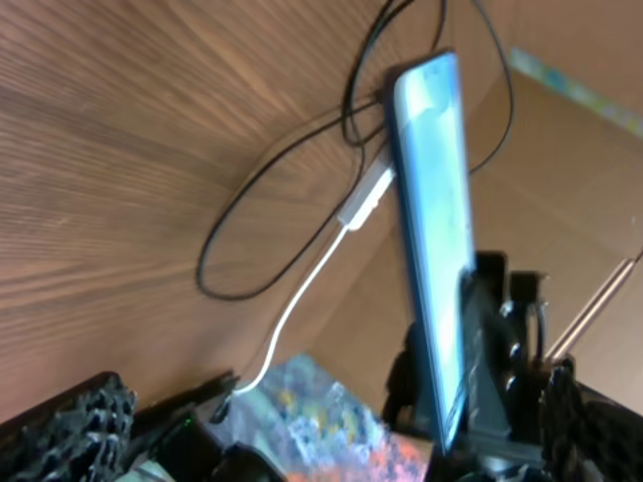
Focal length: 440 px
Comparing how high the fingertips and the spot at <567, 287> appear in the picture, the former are lower.
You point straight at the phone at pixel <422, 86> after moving 0.026 meters to the right and 0.056 meters up.
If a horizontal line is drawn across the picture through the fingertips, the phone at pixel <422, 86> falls above it.
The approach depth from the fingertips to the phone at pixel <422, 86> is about 0.071 meters.
